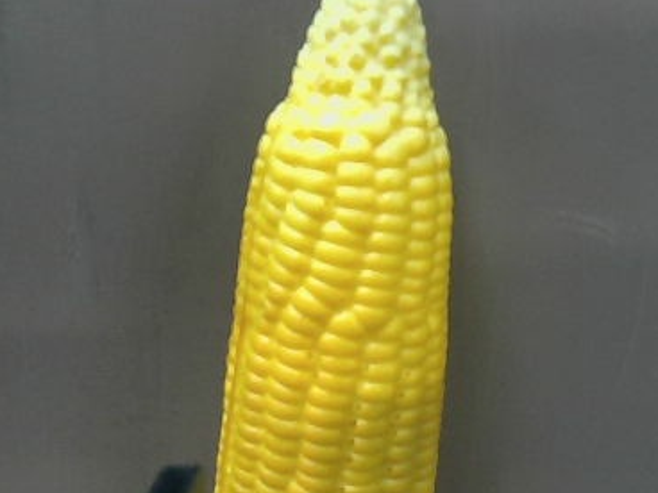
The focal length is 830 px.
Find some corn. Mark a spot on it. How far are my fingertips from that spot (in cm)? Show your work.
Where the fingertips would meet: pixel (451, 481), depth ≈ 16.0 cm
Corn: pixel (337, 350), depth ≈ 15.5 cm
Ahead = object depth − fingertip depth = 15.5 − 16.0 = -0.5 cm
Right of the fingertips ≈ -2.2 cm
Down from the fingertips ≈ -2.7 cm
Straight-line distance = √(ahead² + right² + down²) = √((-0.5)² + (-2.2)² + (-2.7)²) = 3.5 cm
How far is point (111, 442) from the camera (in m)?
0.211
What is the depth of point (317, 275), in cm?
15.3
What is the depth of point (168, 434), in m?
0.211
